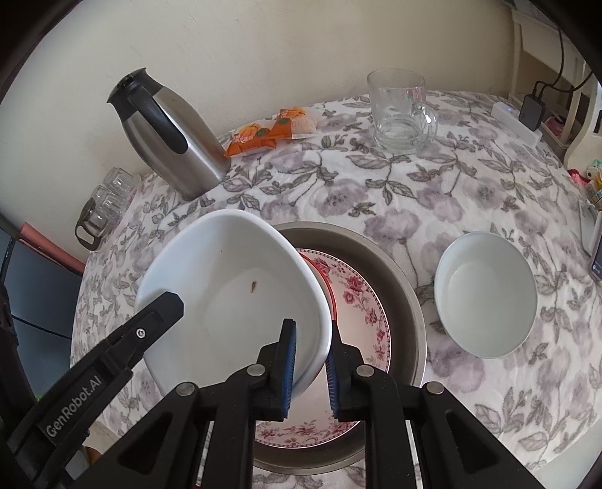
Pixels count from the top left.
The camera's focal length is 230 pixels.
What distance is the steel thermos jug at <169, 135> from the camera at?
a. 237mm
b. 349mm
a
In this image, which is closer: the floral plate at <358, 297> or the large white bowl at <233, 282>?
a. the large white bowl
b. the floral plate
a
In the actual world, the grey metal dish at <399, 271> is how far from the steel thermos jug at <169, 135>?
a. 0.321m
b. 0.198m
a
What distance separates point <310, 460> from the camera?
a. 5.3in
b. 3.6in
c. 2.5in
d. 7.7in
a
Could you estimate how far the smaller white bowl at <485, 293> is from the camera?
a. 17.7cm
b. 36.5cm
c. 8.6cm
a
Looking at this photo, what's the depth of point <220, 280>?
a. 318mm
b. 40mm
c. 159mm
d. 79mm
c
